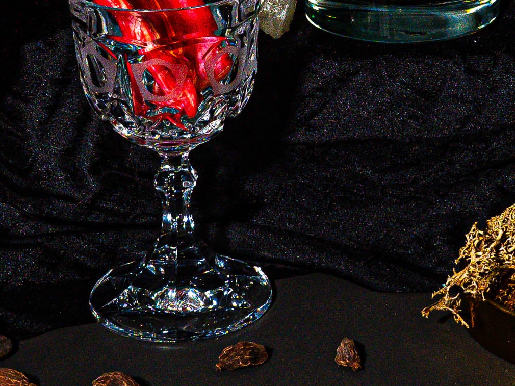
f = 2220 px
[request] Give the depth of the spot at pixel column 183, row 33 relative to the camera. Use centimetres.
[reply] 90.7cm.
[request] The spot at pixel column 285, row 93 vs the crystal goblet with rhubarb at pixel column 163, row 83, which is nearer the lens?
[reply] The crystal goblet with rhubarb at pixel column 163, row 83.
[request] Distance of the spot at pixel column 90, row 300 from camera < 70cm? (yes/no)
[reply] No.
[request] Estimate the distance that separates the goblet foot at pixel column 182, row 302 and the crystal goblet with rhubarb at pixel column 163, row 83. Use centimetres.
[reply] 9.5cm.
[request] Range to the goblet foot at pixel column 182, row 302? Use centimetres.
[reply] 92.9cm.
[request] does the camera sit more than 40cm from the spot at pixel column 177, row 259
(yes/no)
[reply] Yes.
